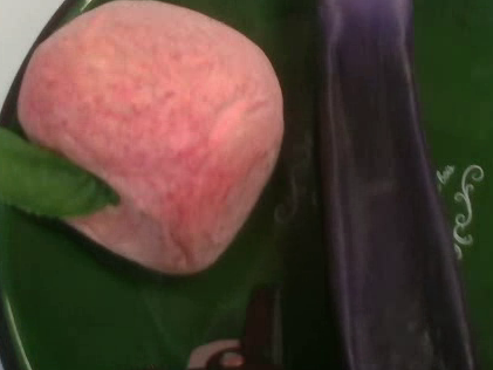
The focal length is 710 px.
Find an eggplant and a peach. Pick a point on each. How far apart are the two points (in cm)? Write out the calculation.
Eggplant: at (397, 287), depth ≈ 18.7 cm
Peach: at (146, 91), depth ≈ 17.4 cm
Offset in the image plane ≈ 8.1 cm
Depth offset = 18.7 − 17.4 = 1.3 cm
Total distance = √(offset in the image plane² + depth offset²) = √(8.1² + 1.3²) = 8.2 cm
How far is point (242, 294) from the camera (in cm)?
22.1
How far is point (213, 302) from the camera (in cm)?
22.0
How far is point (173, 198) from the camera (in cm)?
17.4
